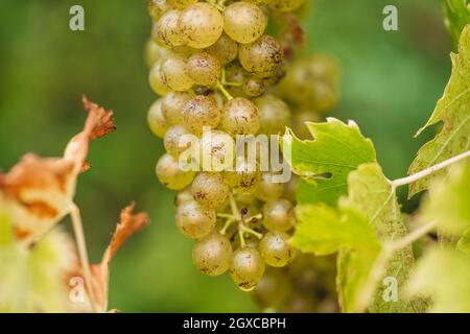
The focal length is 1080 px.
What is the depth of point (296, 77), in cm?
44.5
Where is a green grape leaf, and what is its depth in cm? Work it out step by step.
Position in the image: (327, 159)
Opposite edges: (297, 195), (357, 126)
Size in the image = √((357 − 297)² + (195 − 126)²) = 91 px
Actual size ≈ 3.2 cm
Distance from the camera = focal length × actual size / size in the image = 1080 × 3.2 / 91 = 38.0 cm
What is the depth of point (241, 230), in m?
0.38
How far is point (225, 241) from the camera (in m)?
0.38
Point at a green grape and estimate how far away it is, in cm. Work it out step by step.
Position in the image: (212, 255)
Opposite edges: (205, 273), (219, 234)
Size in the image = √((219 − 205)² + (273 − 234)²) = 41 px
Actual size ≈ 1.5 cm
Distance from the camera = focal length × actual size / size in the image = 1080 × 1.5 / 41 = 39.5 cm
